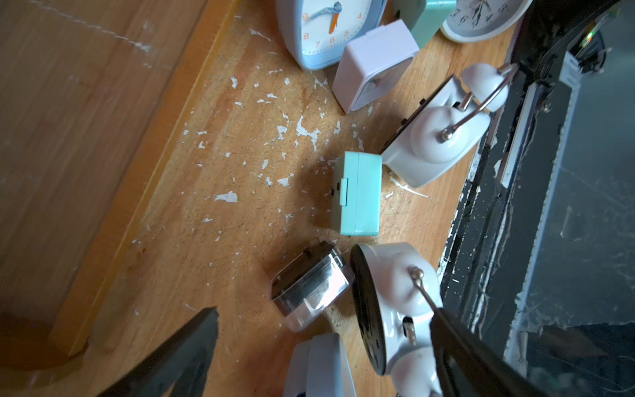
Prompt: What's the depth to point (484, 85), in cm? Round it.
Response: 15

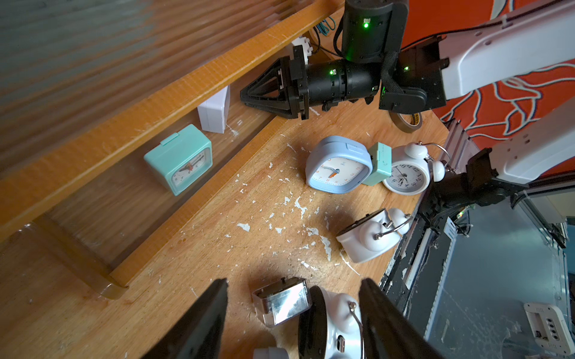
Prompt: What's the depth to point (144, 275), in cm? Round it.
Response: 23

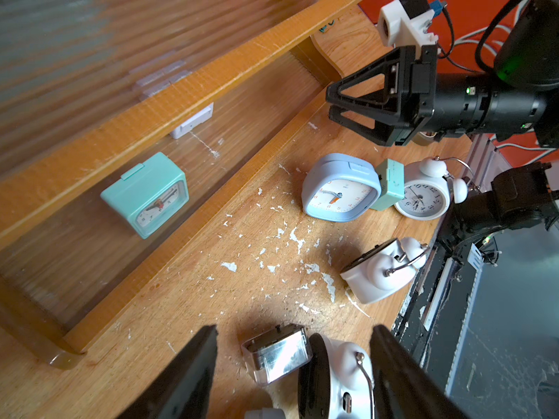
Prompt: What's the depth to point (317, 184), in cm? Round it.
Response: 28

